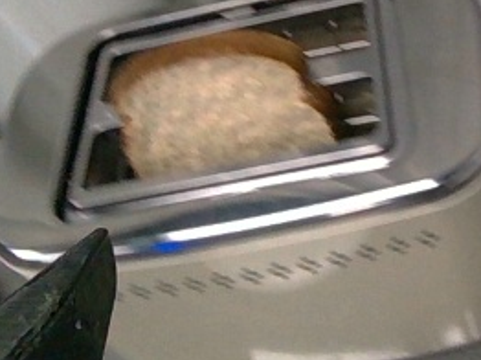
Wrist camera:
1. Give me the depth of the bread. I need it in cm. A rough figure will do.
Approx. 33cm.
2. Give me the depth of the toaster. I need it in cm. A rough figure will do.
Approx. 32cm.
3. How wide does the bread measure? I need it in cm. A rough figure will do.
Approx. 6cm.
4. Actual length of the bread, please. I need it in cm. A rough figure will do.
Approx. 9cm.
